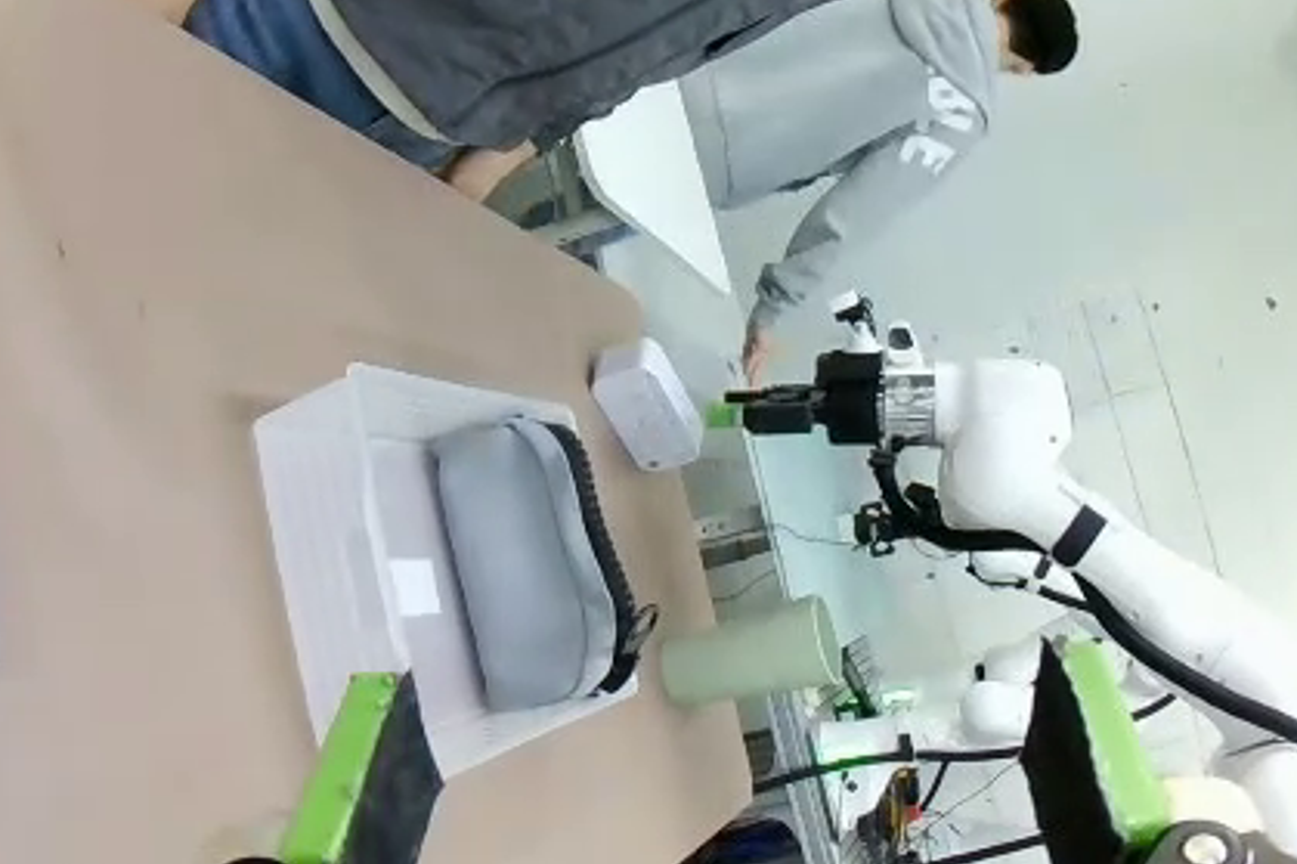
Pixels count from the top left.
Q1. Is the small white box at (639, 394) small enough across to fit a 100mm opening? Answer yes or no.
A1. Yes

Q2. Camera distance of the small white box at (639, 394) in mm?
A2. In this image, the depth of the small white box at (639, 394) is roughly 1097mm.

